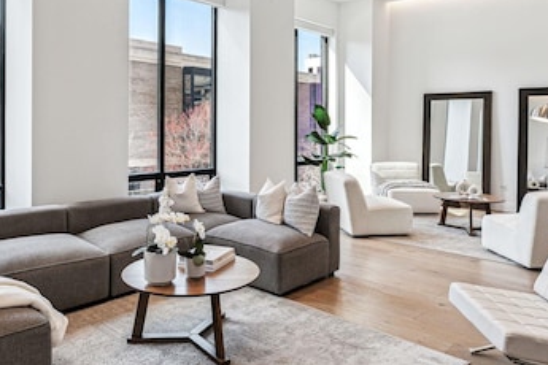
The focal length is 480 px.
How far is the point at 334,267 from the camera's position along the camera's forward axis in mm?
4484

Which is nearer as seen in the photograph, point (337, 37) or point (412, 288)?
point (412, 288)

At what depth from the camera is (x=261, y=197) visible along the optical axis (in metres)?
4.65

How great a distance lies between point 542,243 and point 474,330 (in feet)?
5.99

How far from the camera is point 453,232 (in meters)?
6.38

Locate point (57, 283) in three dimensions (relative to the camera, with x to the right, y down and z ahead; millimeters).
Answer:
(-1502, 686, 3352)

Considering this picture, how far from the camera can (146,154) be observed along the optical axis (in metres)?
5.66

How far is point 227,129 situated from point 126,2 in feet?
7.35

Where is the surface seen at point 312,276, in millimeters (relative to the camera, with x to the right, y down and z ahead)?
(307, 769, 4204)

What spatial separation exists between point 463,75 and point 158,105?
492 cm

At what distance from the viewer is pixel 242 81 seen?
20.0 feet

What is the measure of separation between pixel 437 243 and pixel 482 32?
3.73 metres

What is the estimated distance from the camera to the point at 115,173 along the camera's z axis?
15.5 ft

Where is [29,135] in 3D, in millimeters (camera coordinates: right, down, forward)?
(-2120, -411, 4023)

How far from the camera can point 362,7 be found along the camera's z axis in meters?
8.13

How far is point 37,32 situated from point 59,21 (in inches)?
9.4

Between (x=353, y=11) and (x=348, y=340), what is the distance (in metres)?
6.48

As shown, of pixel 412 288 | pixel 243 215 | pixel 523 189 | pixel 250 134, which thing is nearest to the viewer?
pixel 412 288

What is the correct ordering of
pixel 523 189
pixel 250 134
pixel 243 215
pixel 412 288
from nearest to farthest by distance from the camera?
pixel 412 288 < pixel 243 215 < pixel 250 134 < pixel 523 189

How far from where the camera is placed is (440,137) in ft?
26.2

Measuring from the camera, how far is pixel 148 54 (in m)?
5.55

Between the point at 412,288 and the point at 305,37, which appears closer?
the point at 412,288
